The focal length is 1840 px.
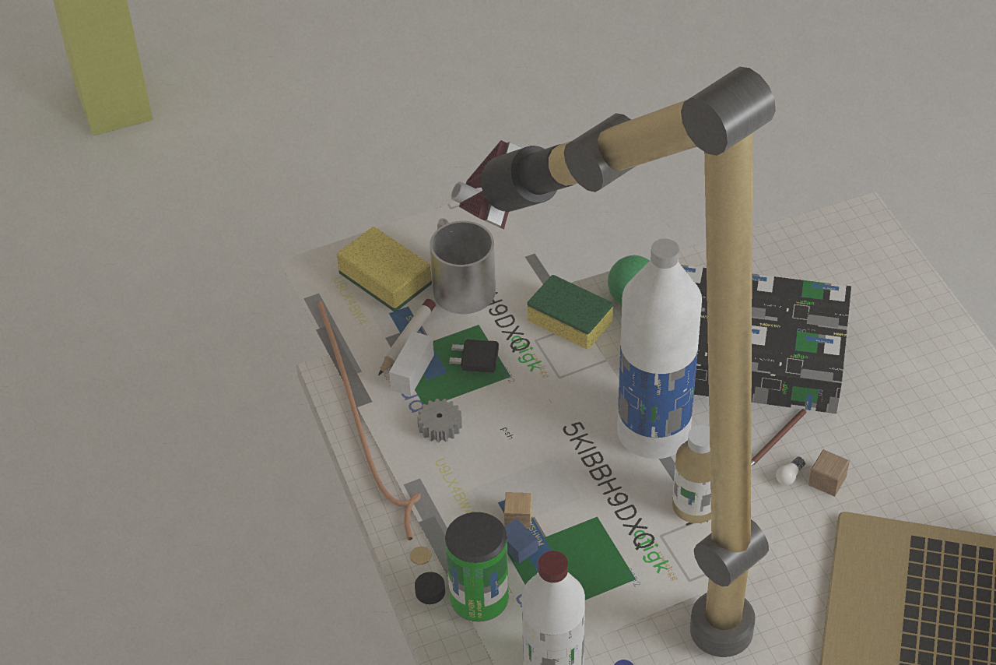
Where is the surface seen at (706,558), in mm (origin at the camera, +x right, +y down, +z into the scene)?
(215, 233, 1891)

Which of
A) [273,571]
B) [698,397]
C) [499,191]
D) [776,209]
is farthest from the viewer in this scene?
[776,209]

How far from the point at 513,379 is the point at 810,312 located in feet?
1.228

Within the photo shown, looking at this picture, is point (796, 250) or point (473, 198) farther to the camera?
point (796, 250)

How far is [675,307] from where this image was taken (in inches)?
78.70

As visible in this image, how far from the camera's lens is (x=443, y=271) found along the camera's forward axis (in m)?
2.293

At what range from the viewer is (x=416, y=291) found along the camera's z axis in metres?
2.358

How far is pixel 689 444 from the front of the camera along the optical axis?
2.040m

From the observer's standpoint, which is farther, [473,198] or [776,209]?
[776,209]

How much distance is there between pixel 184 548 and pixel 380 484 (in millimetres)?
1035

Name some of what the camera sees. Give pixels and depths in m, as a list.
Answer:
- marker [407, 332]: 2.302 m

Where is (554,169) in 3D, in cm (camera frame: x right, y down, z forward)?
(5.4, -15.6, 175.2)

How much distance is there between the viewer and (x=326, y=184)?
368.0 cm

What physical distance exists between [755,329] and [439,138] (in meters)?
1.635

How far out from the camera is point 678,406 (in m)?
2.114

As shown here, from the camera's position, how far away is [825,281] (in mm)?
2367

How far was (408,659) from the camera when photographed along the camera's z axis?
115.68 inches

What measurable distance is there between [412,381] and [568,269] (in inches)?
51.12
